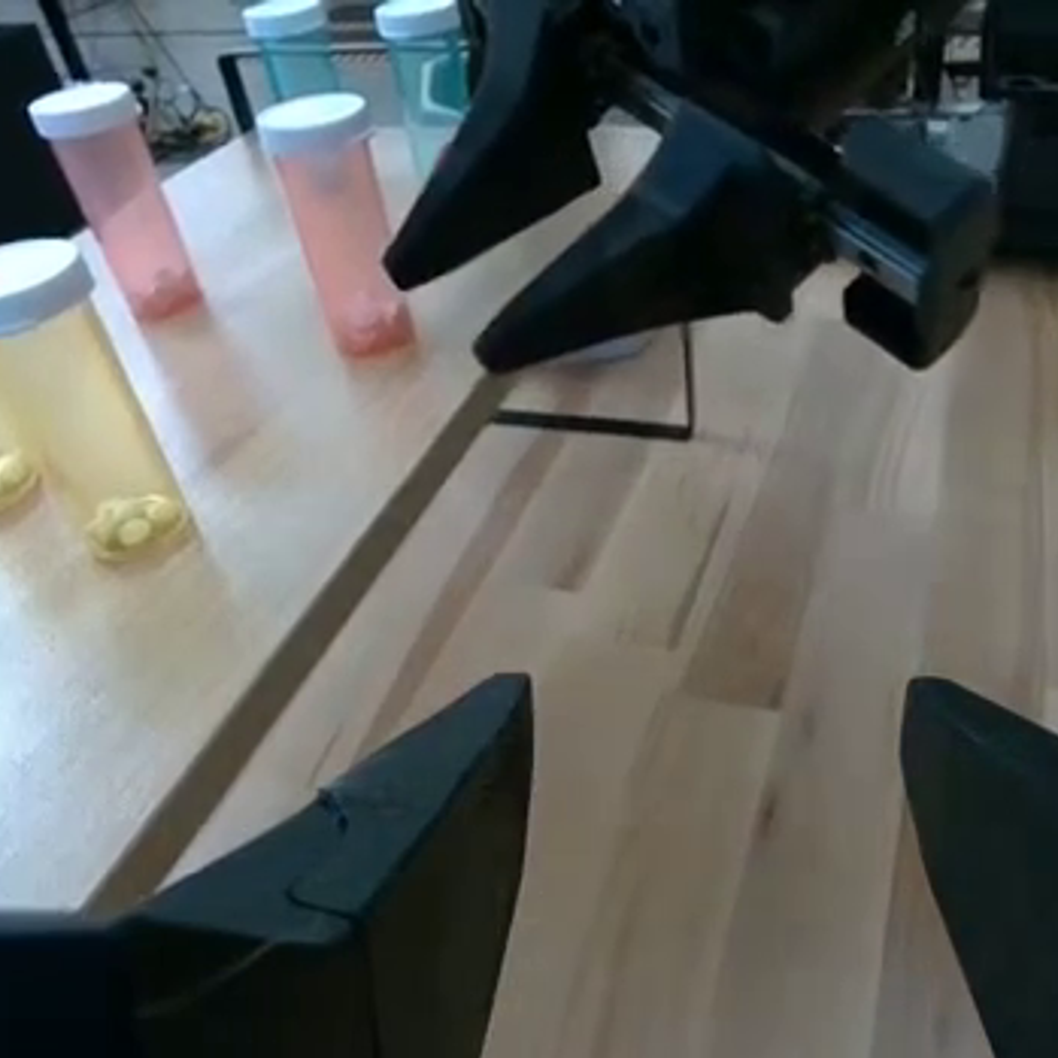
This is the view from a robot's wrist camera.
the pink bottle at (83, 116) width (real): 2.3cm
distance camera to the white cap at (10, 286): 17.0cm
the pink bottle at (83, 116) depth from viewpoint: 26.0cm
